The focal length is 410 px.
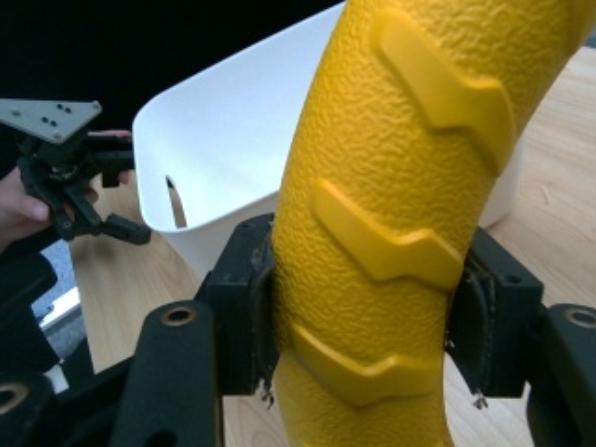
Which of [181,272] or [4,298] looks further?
[4,298]

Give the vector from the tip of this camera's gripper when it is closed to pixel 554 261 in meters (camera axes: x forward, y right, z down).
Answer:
(0.173, 0.172, 0.019)

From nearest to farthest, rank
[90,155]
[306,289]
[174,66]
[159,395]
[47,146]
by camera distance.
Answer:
[159,395] < [306,289] < [47,146] < [90,155] < [174,66]

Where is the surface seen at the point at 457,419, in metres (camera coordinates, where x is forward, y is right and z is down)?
(0.241, 0.098, 0.120)

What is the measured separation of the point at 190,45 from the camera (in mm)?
1315

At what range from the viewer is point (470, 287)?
0.077m

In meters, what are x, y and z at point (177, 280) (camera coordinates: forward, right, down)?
(0.405, -0.118, 0.056)

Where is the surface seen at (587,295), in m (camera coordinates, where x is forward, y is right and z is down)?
(0.260, 0.196, 0.048)

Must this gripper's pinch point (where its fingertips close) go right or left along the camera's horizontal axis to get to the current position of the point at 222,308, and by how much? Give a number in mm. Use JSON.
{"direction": "left", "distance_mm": 29}

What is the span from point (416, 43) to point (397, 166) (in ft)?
0.061

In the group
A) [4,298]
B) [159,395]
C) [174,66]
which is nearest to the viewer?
[159,395]

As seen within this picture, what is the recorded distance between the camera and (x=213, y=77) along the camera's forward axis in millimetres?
362

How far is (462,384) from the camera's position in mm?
252

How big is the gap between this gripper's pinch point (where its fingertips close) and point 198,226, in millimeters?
118

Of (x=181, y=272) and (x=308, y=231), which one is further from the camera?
(x=181, y=272)

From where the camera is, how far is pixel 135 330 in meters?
0.382

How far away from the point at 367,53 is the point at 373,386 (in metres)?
0.059

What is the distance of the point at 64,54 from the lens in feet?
3.866

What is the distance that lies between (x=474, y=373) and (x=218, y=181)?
33.9 cm

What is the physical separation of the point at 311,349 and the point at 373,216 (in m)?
0.029

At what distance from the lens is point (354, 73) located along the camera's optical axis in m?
0.066

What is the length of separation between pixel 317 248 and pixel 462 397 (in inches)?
8.91

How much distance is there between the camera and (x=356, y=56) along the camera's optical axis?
0.065 m

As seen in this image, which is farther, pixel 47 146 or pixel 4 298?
pixel 4 298

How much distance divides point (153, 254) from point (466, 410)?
0.339 metres

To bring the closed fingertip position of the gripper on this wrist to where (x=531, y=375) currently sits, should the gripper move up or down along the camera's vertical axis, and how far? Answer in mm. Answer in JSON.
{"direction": "down", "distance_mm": 20}

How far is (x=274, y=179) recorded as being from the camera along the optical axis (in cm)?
40.7
